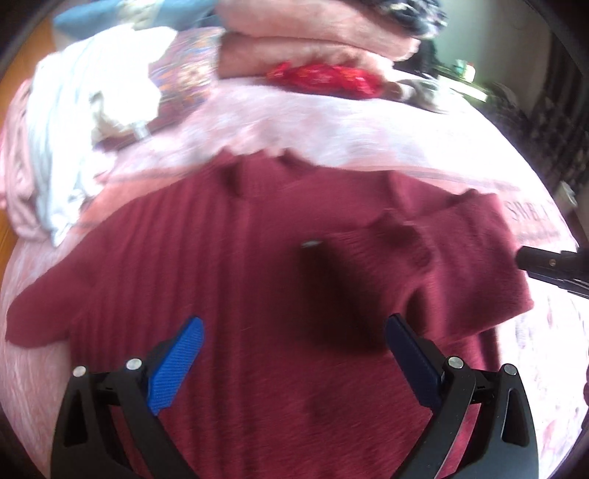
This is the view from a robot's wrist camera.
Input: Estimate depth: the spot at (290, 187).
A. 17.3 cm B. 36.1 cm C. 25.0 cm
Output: C.
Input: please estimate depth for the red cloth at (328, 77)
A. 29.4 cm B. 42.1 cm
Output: B.
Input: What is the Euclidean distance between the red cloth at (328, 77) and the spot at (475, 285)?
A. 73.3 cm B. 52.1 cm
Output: B.
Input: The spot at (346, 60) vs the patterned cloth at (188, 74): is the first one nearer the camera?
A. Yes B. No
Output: B.
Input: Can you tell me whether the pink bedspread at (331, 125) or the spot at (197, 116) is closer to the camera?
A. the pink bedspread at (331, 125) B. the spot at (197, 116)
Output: A.
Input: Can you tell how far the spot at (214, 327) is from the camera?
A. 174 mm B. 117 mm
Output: A.
